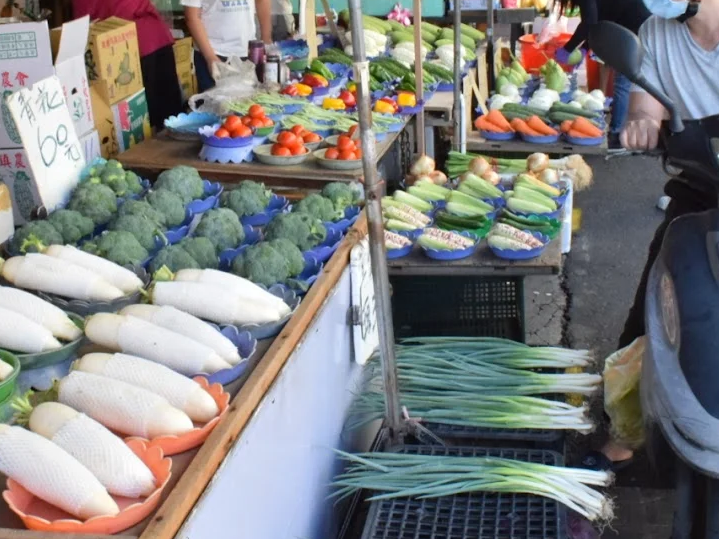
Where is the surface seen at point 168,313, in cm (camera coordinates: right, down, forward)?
(-48, 11, 252)

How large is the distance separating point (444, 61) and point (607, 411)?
4273 millimetres

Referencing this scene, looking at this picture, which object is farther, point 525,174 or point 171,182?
point 525,174

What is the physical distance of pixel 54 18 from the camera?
9599 millimetres

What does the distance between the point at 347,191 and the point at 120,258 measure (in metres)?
1.02

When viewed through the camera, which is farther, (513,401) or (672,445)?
(513,401)

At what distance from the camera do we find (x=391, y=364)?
3.04 m

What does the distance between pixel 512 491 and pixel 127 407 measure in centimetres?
116

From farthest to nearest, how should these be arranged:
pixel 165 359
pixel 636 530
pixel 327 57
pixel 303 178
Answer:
pixel 327 57, pixel 303 178, pixel 636 530, pixel 165 359

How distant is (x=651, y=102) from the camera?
343 cm

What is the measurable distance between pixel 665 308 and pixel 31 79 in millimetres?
2317

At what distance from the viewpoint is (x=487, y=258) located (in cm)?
392

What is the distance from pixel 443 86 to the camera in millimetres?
6571

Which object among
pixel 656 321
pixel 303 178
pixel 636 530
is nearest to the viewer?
pixel 656 321

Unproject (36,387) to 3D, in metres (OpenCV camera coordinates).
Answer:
(-0.79, 0.29, 2.46)

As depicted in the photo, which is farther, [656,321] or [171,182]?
[171,182]

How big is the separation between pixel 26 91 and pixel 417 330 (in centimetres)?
197

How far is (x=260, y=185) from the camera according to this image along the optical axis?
3.64 metres

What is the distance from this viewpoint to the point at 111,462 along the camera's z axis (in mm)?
1964

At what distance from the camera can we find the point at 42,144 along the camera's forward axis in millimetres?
3311

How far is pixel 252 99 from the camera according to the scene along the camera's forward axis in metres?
5.18

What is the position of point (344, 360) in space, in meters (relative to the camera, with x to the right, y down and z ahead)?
(-0.05, 0.30, 3.34)

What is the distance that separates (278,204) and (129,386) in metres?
1.56
